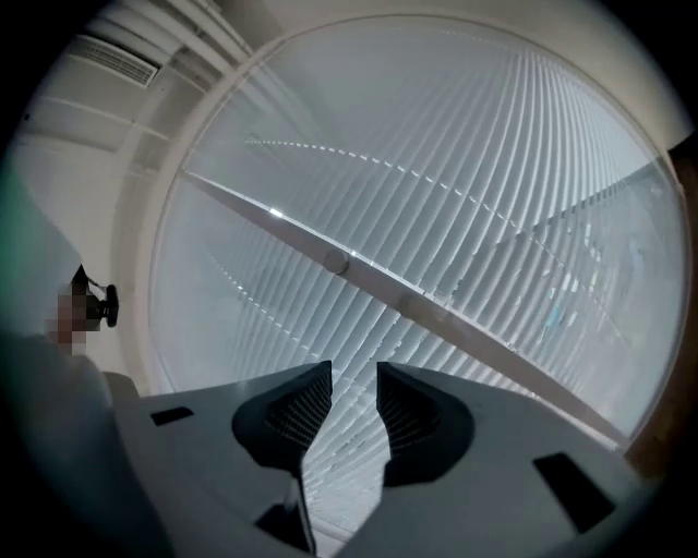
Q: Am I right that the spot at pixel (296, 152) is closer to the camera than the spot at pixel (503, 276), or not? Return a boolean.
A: False
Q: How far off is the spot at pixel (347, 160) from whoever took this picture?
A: The depth is 22.6 centimetres.
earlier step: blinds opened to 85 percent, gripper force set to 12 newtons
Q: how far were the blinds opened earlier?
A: 85 percent
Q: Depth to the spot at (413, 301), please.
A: Depth: 19.6 centimetres.
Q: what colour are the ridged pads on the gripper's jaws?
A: the ridged pads are black.
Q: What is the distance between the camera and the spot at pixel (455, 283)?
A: Close to 18.1 centimetres.
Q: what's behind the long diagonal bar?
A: there are slatted blinds behind the bar.
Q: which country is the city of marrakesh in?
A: marrakesh is in morocco.
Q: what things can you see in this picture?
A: i can see a gripper with two jaws, a big round window with a bar across it, slatted blinds, a ceiling vent and a small black object at the left.
